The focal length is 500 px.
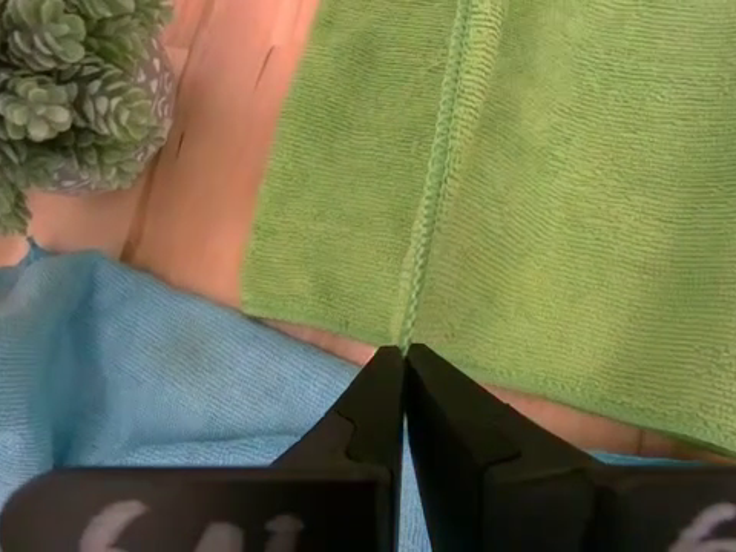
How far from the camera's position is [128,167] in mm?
175

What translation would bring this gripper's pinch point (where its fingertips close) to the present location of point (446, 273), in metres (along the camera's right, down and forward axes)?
(0.023, -0.021, 0.082)

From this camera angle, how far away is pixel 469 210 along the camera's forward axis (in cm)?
19.6

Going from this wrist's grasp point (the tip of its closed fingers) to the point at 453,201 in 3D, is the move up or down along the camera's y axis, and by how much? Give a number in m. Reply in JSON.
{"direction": "up", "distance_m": 0.049}

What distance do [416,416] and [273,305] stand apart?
0.127m

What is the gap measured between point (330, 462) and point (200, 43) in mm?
246

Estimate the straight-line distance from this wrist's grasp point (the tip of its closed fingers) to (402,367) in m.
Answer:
0.017

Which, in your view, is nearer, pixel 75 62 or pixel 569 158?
pixel 75 62

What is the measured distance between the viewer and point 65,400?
0.199m

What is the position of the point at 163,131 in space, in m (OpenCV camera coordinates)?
(-0.091, -0.064, 0.218)

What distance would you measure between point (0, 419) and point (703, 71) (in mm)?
286

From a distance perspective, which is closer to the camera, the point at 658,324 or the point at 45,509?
the point at 45,509

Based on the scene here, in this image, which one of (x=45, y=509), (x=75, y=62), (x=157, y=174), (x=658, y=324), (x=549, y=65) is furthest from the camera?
(x=157, y=174)

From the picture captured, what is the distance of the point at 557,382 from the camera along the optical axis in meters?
0.177

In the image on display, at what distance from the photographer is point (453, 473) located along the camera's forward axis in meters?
0.070

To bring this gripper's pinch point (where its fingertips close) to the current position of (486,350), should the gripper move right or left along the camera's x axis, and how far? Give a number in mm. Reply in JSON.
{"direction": "right", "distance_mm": 37}

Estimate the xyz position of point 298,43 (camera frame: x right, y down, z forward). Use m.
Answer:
(-0.033, -0.109, 0.233)

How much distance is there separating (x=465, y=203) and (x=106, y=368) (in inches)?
6.47

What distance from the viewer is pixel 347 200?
0.211 m

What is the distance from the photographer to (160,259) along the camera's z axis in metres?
0.227

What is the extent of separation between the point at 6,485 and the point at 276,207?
14.9 centimetres

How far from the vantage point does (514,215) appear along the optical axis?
0.630 ft

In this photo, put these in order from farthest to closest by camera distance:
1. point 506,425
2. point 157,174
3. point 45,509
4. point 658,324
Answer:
1. point 157,174
2. point 658,324
3. point 506,425
4. point 45,509

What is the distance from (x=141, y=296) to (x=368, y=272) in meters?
0.099

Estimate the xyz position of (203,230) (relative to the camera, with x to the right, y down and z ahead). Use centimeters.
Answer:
(-7.5, -2.1, 22.4)

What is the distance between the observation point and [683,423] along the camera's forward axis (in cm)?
16.3

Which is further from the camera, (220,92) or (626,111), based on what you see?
(220,92)
